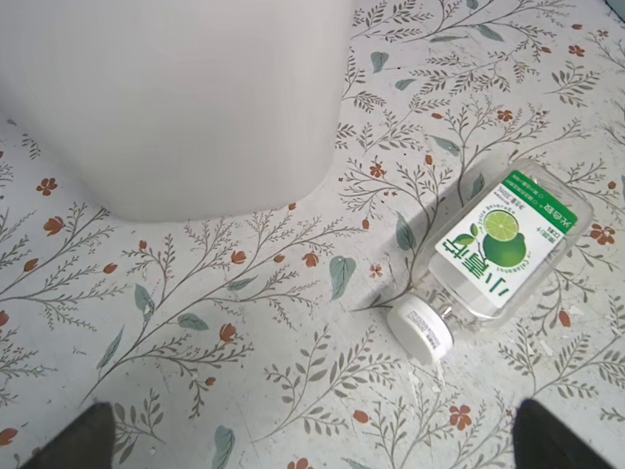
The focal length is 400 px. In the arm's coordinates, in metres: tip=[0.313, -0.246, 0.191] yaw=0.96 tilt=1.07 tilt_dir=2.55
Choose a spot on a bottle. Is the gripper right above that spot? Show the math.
Bottle: at (492, 256)
Where the gripper would land: (318, 467)
Gap right in the picture ≈ 0.116 m
Gap up in the picture ≈ 0.107 m
Picture right, in the arm's axes = (cos(yaw), sin(yaw)) = (cos(0.96), sin(0.96)) = (0.574, 0.819)
Picture up, in the arm's axes = (-sin(yaw), cos(yaw)) = (-0.819, 0.574)
Move = gap right × picture right + gap up × picture up = 0.116 × (0.574, 0.819) + 0.107 × (-0.819, 0.574) = (-0.021, 0.156) m
Target = tip + move = (0.313, -0.246) + (-0.021, 0.156) = (0.292, -0.090) m
Length of the move = √((-0.021)² + 0.156²) = 0.157 m
Lined up (within 0.02 m)? 0.157 ≥ 0.02, so no
